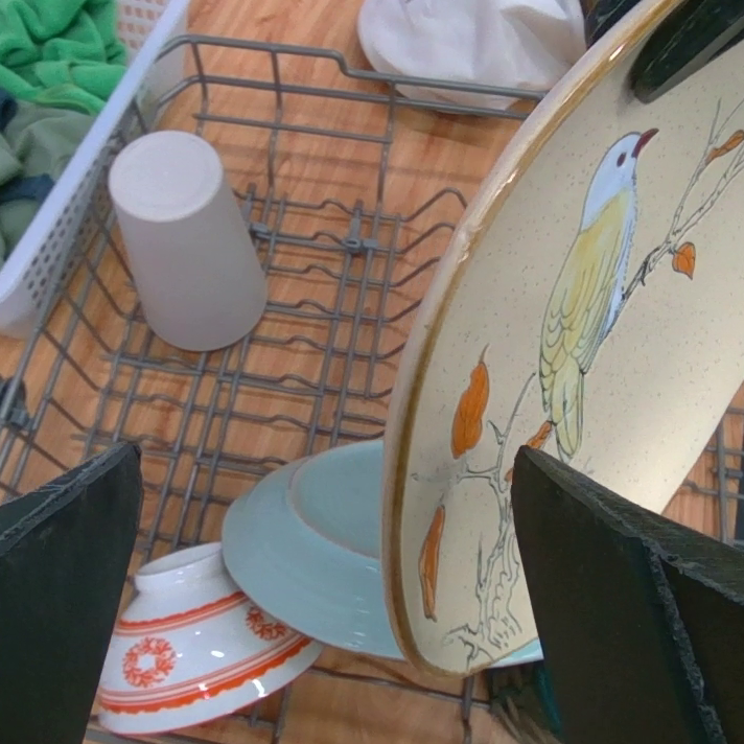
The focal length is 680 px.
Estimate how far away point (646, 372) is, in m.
0.222
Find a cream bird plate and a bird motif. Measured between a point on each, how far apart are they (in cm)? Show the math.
Cream bird plate: at (633, 247), depth: about 17.8 cm
Bird motif: at (586, 291), depth: about 17.1 cm
Gap in the image plane: about 1.9 cm
Depth gap = 17.8 - 17.1 = 0.7 cm
Straight-line distance = sqrt(gap in the image plane^2 + depth gap^2) = sqrt(1.9^2 + 0.7^2) = 2.0 cm
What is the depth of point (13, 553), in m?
0.089
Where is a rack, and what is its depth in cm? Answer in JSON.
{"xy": [229, 411], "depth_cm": 45.2}
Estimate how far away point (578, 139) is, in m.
0.133
